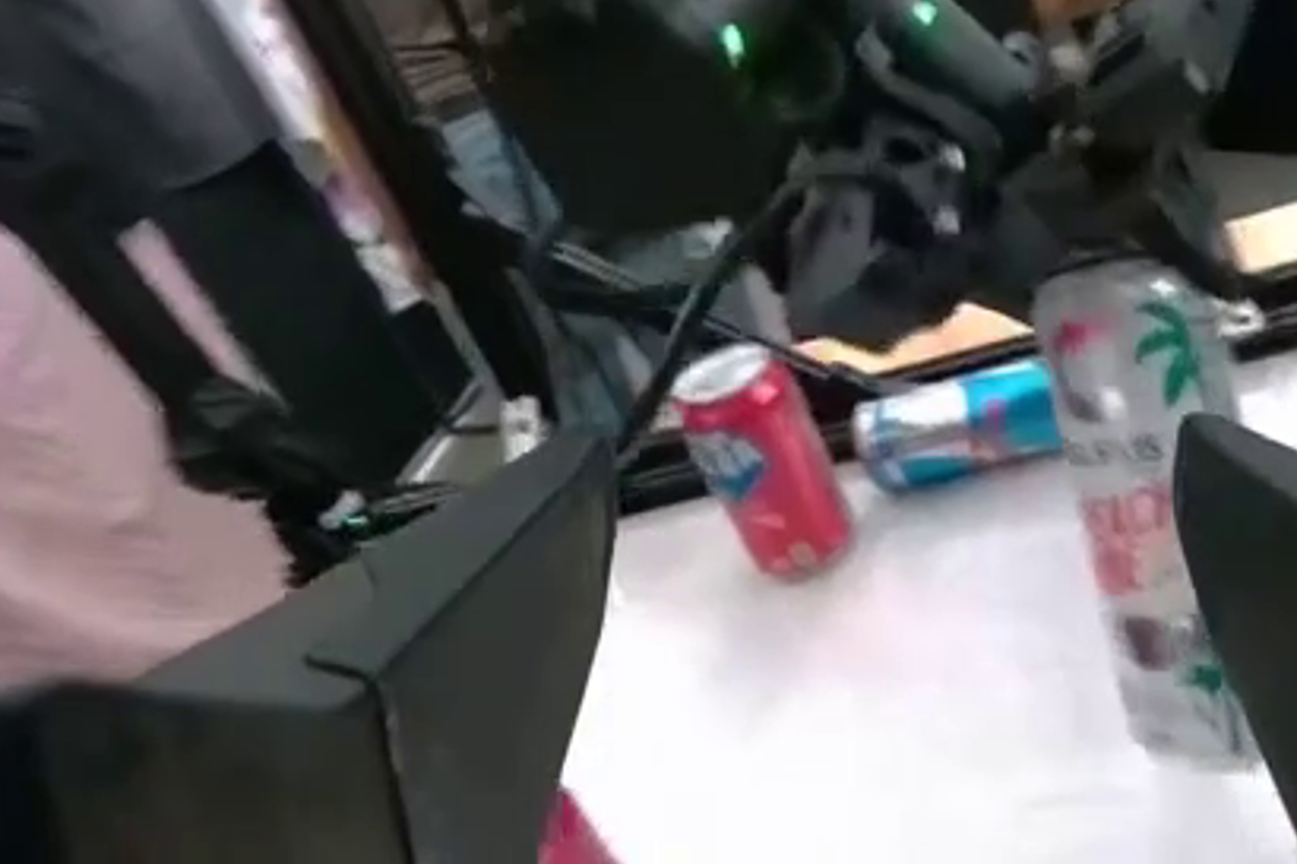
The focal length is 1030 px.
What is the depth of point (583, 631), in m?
0.090
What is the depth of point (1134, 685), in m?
0.325
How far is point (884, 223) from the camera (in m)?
0.287
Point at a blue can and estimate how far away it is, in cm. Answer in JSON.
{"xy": [953, 428], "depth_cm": 58.1}
